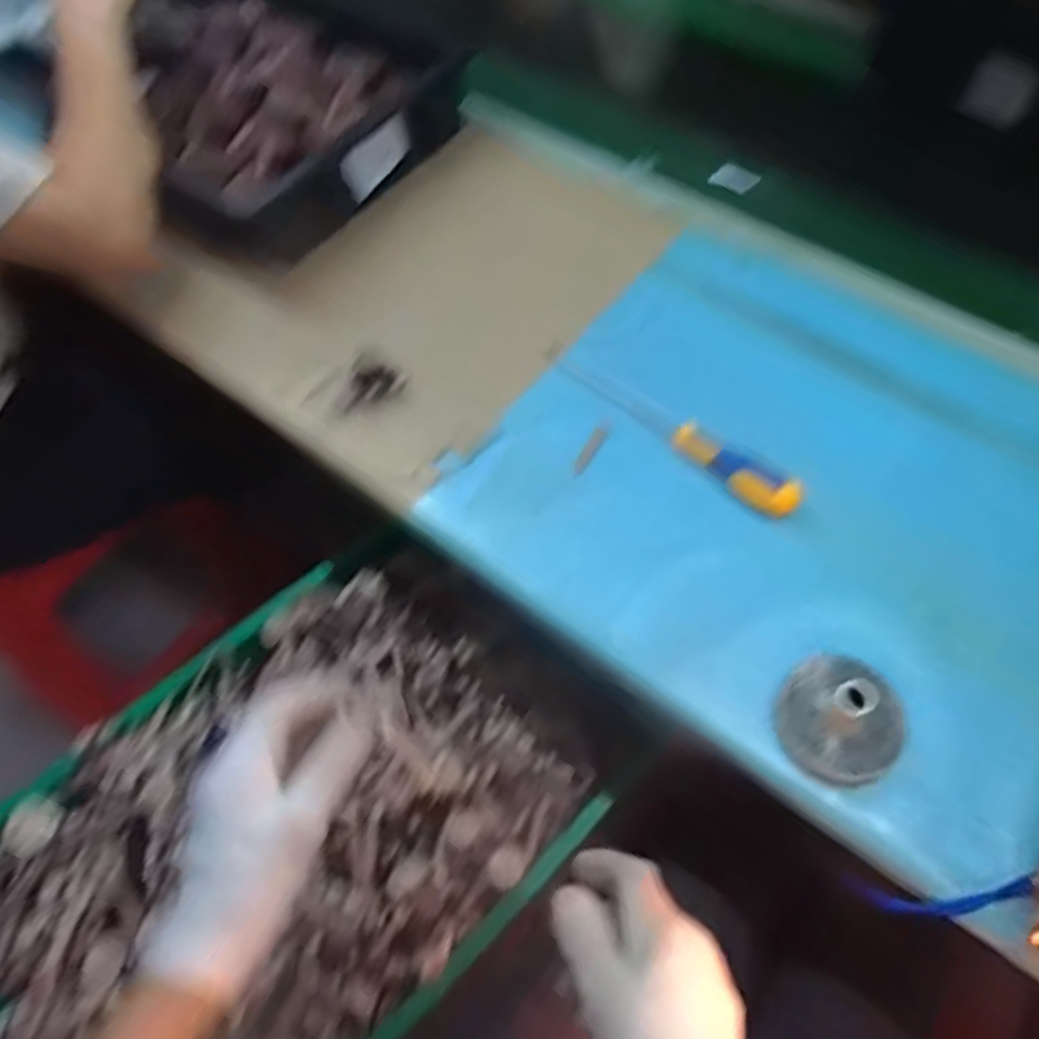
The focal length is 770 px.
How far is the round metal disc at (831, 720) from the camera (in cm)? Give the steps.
Opposite edges: (772, 720), (904, 720)
Real size parallel to the image plane ≈ 8.5 cm
Apparent size = 904 - 772 = 132 px
Depth = focal length × real size / apparent size = 770 × 8.5 / 132 = 49.6 cm
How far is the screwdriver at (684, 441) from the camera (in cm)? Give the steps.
Opposite edges: (556, 367), (802, 501)
Real size parallel to the image plane ≈ 22.9 cm
Apparent size = √((802 - 556)² + (501 - 367)²) = 280 px
Depth = focal length × real size / apparent size = 770 × 22.9 / 280 = 63.0 cm
